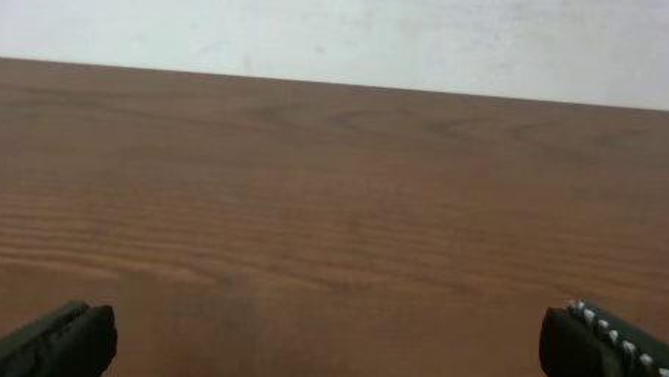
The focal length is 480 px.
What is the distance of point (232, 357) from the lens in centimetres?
27.7

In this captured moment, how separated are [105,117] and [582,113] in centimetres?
57.3

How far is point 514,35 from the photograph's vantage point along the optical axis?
57.8 cm

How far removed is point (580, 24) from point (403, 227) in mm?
387

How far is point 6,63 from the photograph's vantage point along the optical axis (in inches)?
22.41

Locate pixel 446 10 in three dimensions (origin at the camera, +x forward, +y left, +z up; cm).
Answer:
(55.9, -13.4, 21.4)

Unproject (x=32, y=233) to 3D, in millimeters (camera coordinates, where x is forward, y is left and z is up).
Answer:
(340, 217, -32)

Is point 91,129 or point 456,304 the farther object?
point 91,129

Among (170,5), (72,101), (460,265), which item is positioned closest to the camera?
(460,265)

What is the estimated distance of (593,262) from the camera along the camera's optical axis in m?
0.375

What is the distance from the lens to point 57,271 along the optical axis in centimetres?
31.4

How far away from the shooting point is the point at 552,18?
56.7 centimetres

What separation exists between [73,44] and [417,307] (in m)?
0.524

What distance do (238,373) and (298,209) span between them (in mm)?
152

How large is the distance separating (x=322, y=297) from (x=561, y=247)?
203mm

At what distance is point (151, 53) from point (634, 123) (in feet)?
2.034

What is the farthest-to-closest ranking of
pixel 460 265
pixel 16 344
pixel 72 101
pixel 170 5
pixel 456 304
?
pixel 170 5
pixel 72 101
pixel 460 265
pixel 456 304
pixel 16 344

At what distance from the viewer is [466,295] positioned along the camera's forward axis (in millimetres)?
333

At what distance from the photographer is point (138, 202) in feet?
1.244

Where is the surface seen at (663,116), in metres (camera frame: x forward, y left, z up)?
(0.634, -0.446, 0.098)

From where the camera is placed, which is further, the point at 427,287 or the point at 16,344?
the point at 427,287

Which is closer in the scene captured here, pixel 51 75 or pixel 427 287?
pixel 427 287

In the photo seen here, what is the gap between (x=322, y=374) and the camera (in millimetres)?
273
